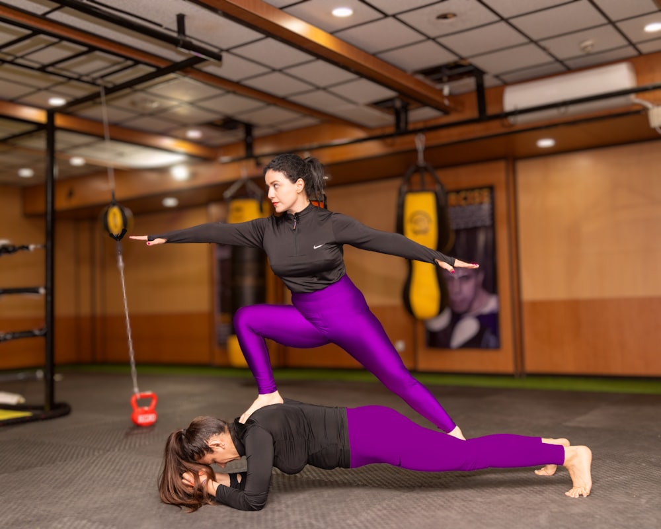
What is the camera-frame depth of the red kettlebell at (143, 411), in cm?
470.7
